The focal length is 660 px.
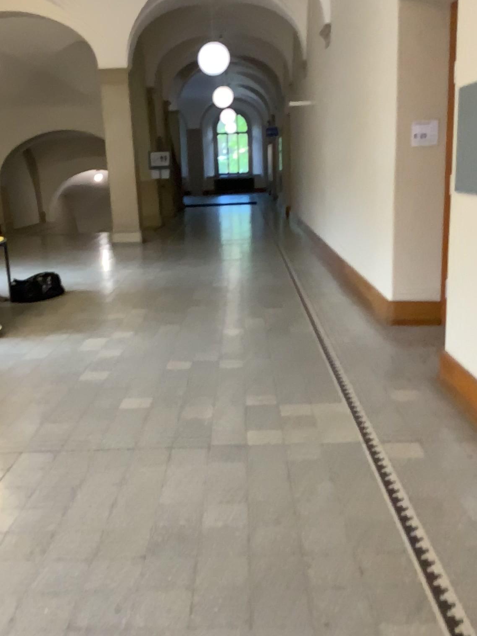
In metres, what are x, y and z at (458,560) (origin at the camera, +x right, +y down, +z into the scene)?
(0.81, 0.89, 2.45)

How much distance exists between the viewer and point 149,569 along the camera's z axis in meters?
2.45

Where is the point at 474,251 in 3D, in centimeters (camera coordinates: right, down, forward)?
(132, -37, 373)

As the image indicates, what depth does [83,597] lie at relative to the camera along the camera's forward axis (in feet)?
7.54

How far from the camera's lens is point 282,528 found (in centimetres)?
271

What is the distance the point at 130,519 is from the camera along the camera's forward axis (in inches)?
110

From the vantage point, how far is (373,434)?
3628 mm

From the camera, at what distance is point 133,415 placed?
3990mm

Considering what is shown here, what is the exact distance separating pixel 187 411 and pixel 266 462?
0.84 meters

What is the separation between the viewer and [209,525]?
274 cm

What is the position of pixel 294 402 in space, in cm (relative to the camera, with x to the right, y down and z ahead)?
(35, 52, 411)

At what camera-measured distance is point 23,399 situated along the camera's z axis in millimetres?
4316

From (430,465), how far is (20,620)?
198 centimetres

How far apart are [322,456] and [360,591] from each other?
3.62 feet

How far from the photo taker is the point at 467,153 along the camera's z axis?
3.66 m
